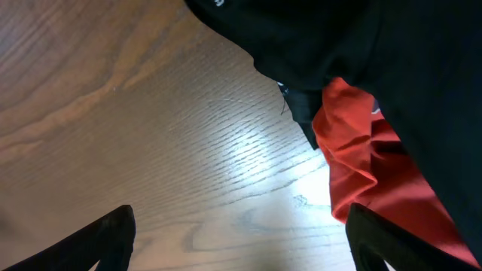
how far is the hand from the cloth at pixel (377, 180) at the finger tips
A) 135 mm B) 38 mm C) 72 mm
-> A) 135 mm
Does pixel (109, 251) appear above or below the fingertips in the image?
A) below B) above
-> A) below
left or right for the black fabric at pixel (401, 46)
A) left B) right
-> B) right
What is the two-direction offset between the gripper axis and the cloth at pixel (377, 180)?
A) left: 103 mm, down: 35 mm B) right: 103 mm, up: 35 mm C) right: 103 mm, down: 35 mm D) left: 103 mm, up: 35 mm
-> C) right: 103 mm, down: 35 mm
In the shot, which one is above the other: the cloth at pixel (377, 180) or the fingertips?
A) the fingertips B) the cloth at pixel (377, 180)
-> B) the cloth at pixel (377, 180)
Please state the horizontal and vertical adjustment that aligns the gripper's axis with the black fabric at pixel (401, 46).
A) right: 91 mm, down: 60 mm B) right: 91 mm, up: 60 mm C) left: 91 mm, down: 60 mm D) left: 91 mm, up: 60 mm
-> B) right: 91 mm, up: 60 mm
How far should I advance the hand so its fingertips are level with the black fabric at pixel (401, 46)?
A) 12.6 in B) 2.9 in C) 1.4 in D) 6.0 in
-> B) 2.9 in
